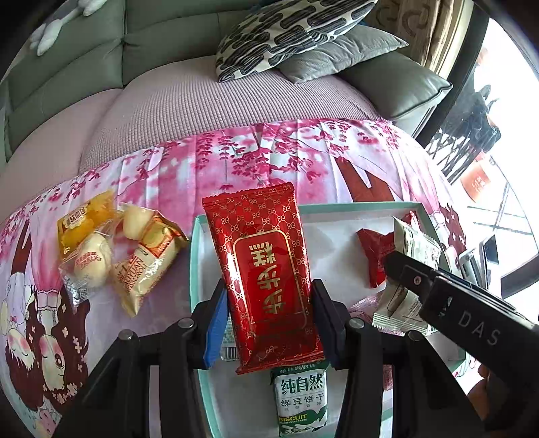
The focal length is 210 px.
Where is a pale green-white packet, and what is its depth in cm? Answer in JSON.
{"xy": [300, 386], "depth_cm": 12.4}
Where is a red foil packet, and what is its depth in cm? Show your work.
Position in the image: (255, 227)
Endpoints: (227, 285), (308, 269)
Apparent size = √((308 − 227)² + (285 − 269)²) = 83 px
True size ≈ 4.7 cm
Depth = focal length × true size / apparent size = 210 × 4.7 / 83 = 11.9 cm
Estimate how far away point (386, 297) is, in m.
0.119
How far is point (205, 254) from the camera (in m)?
0.205
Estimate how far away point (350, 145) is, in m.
0.318
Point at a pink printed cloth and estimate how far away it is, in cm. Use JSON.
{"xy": [332, 160], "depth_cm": 29.2}
